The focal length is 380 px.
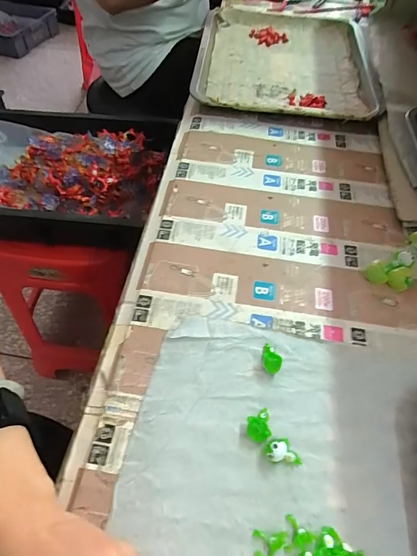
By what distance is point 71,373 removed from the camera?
3.423 ft

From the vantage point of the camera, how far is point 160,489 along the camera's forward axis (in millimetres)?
255

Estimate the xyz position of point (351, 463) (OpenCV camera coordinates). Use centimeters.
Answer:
(10.0, 13.0, 27.0)

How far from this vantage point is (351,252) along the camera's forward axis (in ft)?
1.26

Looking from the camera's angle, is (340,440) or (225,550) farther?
(340,440)

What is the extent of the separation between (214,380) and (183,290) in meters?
0.09

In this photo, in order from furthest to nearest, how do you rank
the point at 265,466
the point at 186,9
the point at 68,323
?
the point at 68,323
the point at 186,9
the point at 265,466

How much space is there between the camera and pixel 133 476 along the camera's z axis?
0.26m

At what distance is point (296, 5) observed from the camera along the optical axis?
28.76 inches

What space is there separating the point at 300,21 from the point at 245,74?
0.762 feet

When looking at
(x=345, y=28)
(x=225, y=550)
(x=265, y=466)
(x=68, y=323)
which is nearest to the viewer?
(x=225, y=550)

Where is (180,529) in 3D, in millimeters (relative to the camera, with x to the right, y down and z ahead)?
(-18, 160, 243)

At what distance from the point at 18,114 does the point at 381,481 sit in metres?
0.92

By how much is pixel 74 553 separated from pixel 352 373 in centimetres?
22.7

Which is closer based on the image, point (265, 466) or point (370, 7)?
point (265, 466)

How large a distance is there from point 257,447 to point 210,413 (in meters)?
0.04

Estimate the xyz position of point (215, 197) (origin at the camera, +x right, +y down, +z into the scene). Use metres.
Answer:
(0.008, -0.090, 0.422)

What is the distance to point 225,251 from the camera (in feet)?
1.24

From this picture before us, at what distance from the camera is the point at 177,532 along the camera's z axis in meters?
0.24

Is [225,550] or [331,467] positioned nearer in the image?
[225,550]

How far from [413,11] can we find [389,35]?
5.7 cm

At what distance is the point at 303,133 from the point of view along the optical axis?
1.637 ft

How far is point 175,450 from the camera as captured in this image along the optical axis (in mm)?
269
